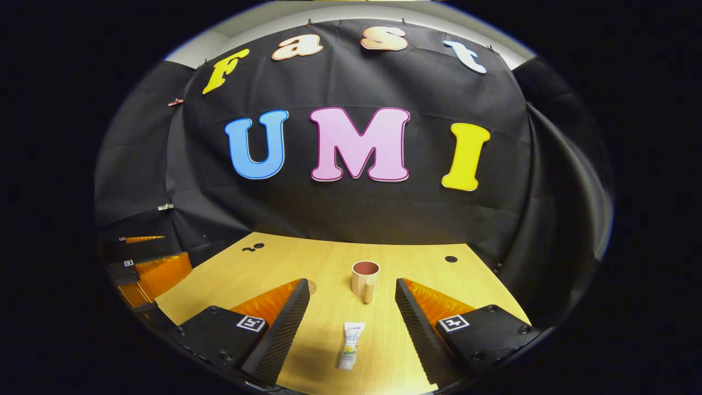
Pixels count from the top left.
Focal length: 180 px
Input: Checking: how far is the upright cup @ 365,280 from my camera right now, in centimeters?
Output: 40
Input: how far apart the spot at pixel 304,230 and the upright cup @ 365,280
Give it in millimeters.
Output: 467
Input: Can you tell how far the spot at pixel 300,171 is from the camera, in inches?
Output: 25
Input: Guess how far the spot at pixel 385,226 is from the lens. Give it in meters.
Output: 0.70
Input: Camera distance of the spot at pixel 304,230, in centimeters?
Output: 78
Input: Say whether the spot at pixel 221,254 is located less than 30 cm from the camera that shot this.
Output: No.
